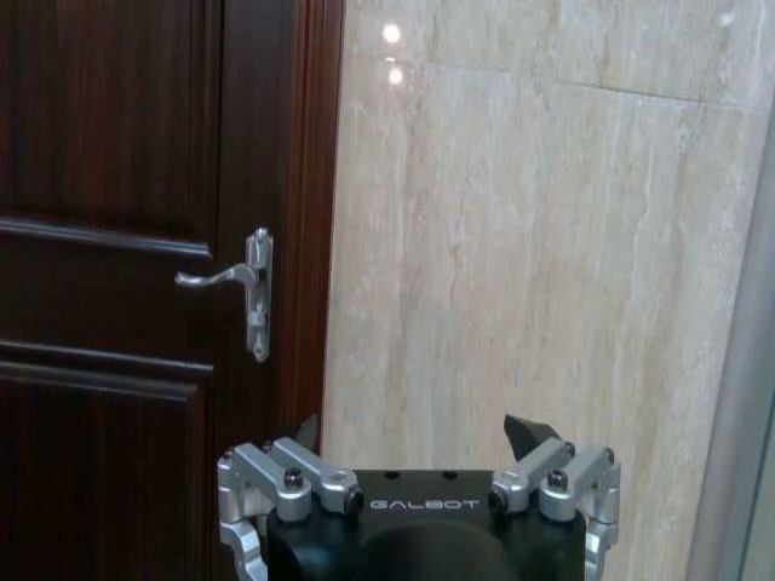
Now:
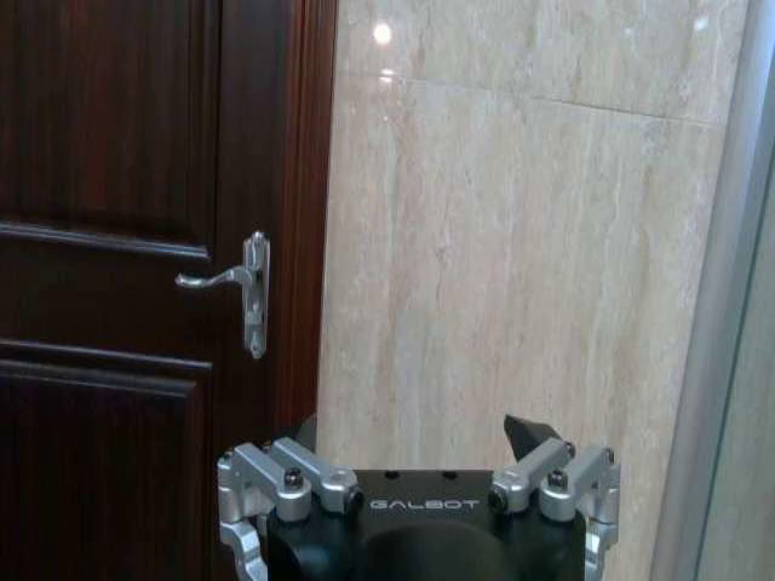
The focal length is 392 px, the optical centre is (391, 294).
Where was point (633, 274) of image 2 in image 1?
[665, 273]
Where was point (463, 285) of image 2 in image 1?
[479, 284]
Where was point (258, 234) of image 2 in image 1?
[261, 230]
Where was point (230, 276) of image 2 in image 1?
[232, 274]
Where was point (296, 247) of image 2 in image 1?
[300, 243]
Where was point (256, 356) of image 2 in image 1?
[259, 359]
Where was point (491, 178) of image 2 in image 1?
[510, 169]
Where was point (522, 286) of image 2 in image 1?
[543, 285]
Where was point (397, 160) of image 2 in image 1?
[409, 150]
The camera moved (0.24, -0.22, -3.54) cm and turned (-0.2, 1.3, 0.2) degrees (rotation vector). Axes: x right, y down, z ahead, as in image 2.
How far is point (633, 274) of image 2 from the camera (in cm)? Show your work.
Same point in image 1: (665, 273)
Lens distortion: small
Without the rotation = (665, 273) rotated by (0.2, -1.3, -0.2) degrees = (652, 271)
Shift in x = 652 − 633 = 19 px
Pixels from centre = 652 − 391 = 261 px
Depth = (focal length × move right − pixels from centre × move ahead) / shift = (392 × 0.24 − 261 × (-3.54)) / 19 = (94.08 − (-923.94)) / 19 = 1018.02 / 19 = 53.6 cm
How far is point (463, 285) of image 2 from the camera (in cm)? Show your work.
Same point in image 1: (479, 284)
Lens distortion: small
Without the rotation = (479, 284) rotated by (0.2, -1.3, -0.2) degrees = (470, 282)
Shift in x = 470 − 463 = 7 px, too small to triangulate
Depth by eye ≈ 52.9 cm
